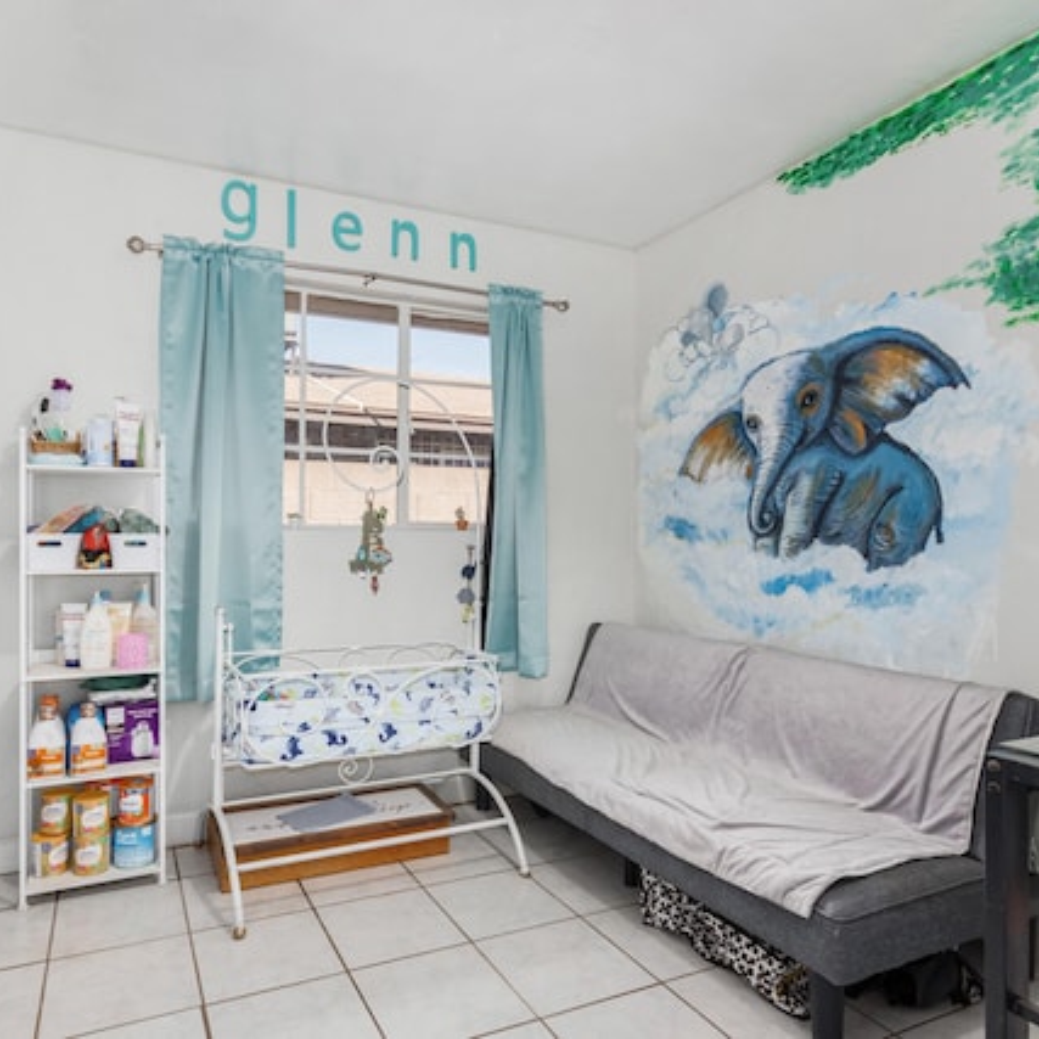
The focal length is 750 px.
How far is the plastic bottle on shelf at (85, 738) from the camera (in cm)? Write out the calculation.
Endpoints: (88, 701), (88, 773)
Physical size: about 23.4 cm
Size in the image = 773 - 701 = 72 px
Distance = focal length * physical size / size in the image = 750 * 23.4 / 72 = 243.8 cm
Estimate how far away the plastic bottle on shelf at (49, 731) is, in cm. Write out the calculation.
Endpoints: (46, 694), (46, 777)
Physical size: about 26.8 cm
Size in the image = 777 - 694 = 83 px
Distance = focal length * physical size / size in the image = 750 * 26.8 / 83 = 242.2 cm
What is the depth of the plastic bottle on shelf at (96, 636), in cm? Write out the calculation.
Endpoints: (97, 592), (97, 671)
Physical size: about 25.8 cm
Size in the image = 671 - 592 = 79 px
Distance = focal length * physical size / size in the image = 750 * 25.8 / 79 = 244.9 cm
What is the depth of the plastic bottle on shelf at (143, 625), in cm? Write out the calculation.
Endpoints: (146, 583), (146, 667)
Physical size: about 29.0 cm
Size in the image = 667 - 583 = 84 px
Distance = focal length * physical size / size in the image = 750 * 29.0 / 84 = 258.9 cm
